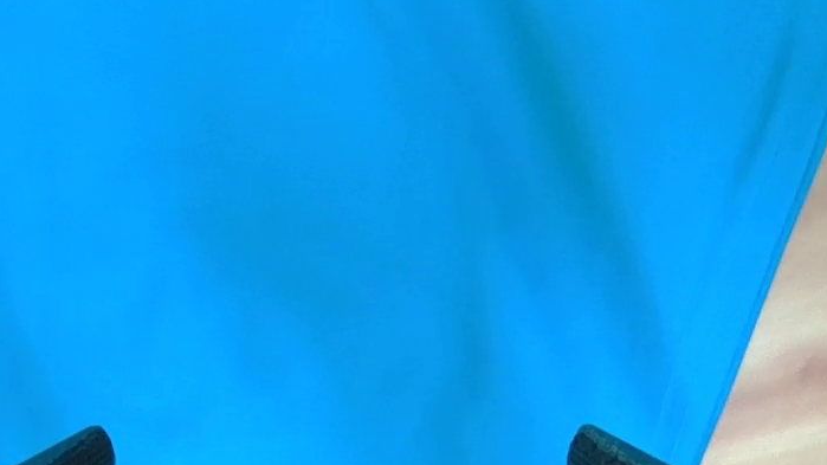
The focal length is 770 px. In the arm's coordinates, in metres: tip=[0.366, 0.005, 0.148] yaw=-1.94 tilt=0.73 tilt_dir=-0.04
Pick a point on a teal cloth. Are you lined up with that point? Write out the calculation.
Teal cloth: pixel (312, 200)
Spot straight below the gripper: (452, 320)
Gap right in the picture ≈ -0.053 m
Gap up in the picture ≈ 0.043 m
Picture right, in the arm's axes = (cos(yaw), sin(yaw)) = (cos(-1.94), sin(-1.94)) = (-0.361, -0.933)
Picture up, in the arm's axes = (-sin(yaw), cos(yaw)) = (0.933, -0.361)
Move = gap right × picture right + gap up × picture up = -0.053 × (-0.361, -0.933) + 0.043 × (0.933, -0.361) = (0.059, 0.034) m
Goal = tip + move = (0.366, 0.005) + (0.059, 0.034) = (0.425, 0.039) m
Length of the move = √(0.059² + 0.034²) = 0.068 m
Lined up (within 0.02 m)? 0.068 ≥ 0.02, so no
